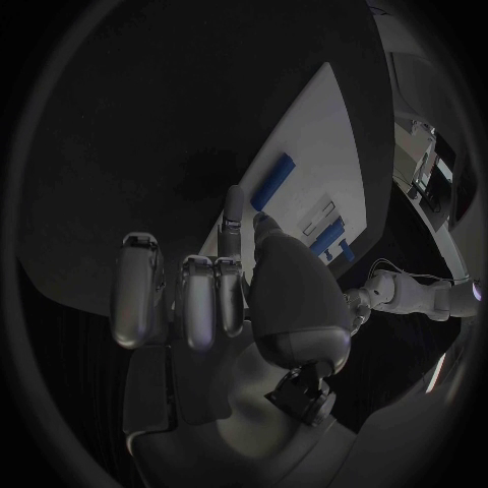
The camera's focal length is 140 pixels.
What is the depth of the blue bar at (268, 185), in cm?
11.5
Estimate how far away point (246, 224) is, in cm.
16.1
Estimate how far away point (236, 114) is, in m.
0.085
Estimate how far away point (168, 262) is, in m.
0.168
